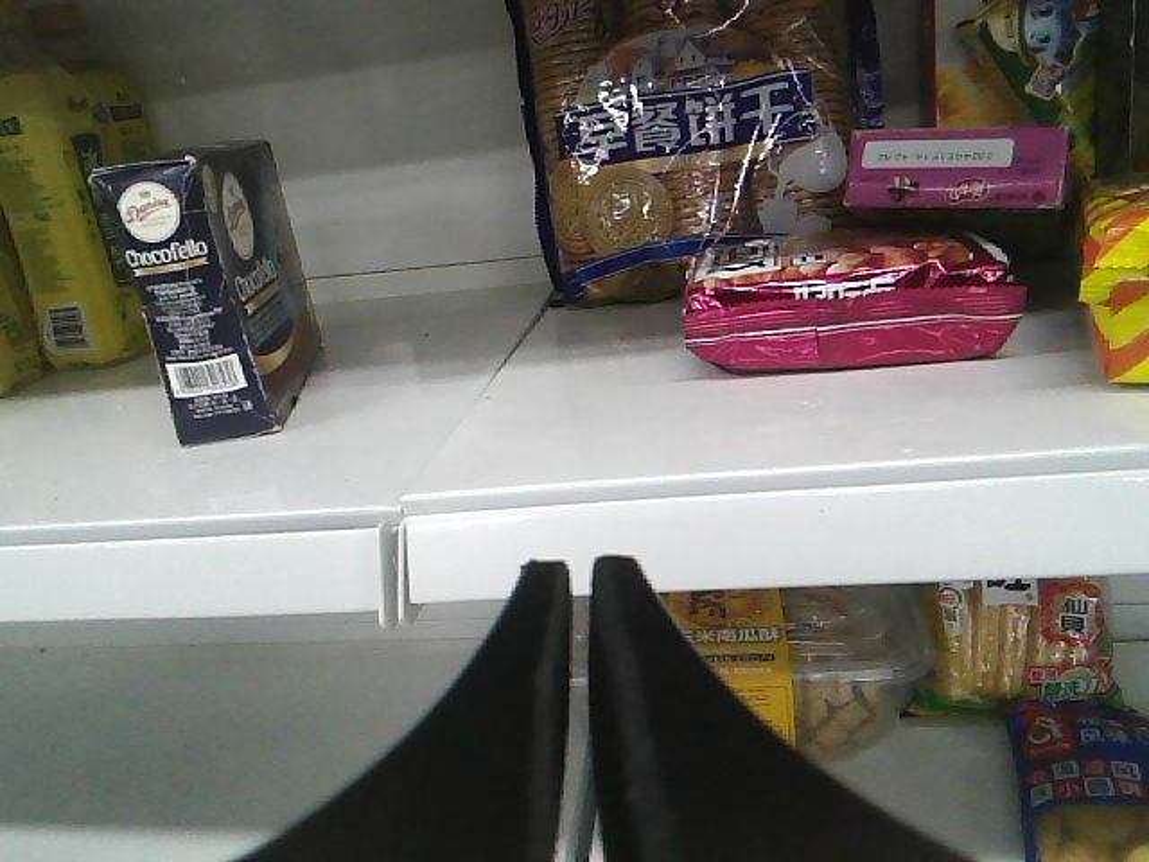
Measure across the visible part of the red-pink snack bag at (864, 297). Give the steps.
Actual size ~ 12.0 cm
Endpoints: (686, 307), (1023, 289)
Apparent size = sqrt((1023 - 686)**2 + (307 - 289)**2) = 337 px
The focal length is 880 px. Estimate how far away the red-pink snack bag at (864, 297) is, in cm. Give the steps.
Depth = focal length * actual size / apparent size = 880 * 12.0 / 337 = 31.3 cm
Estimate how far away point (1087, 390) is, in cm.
29.7
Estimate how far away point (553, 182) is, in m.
0.517
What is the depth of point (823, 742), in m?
0.556
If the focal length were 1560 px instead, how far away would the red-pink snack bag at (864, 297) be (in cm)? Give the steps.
Depth = focal length * actual size / apparent size = 1560 * 12.0 / 337 = 55.5 cm
